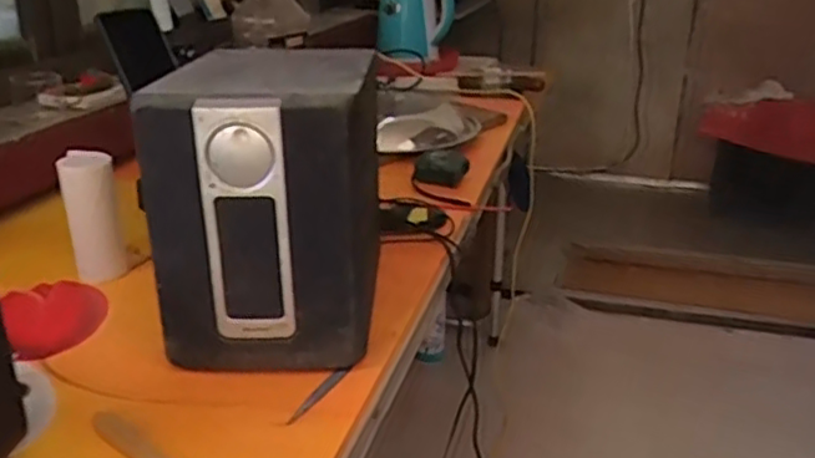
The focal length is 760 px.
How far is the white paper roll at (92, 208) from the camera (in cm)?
78.5
